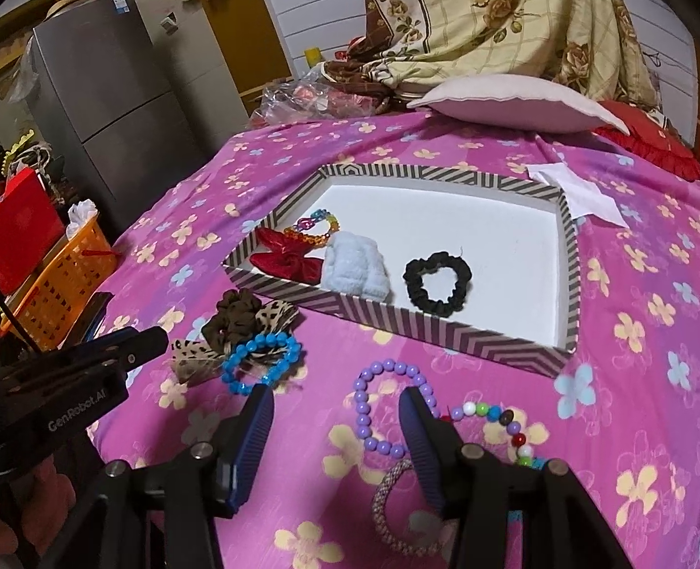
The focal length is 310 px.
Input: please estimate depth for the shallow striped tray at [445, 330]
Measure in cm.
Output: Depth: 20.0 cm.
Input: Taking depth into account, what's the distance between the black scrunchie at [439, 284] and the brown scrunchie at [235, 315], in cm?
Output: Straight line: 18.9 cm.
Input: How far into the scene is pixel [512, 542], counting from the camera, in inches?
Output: That's 4.3 in.
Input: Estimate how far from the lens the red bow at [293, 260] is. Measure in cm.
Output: 30.0 cm.
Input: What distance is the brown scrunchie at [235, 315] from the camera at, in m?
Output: Maybe 0.267 m.
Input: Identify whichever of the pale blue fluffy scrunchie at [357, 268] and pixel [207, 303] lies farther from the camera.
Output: Probably pixel [207, 303].
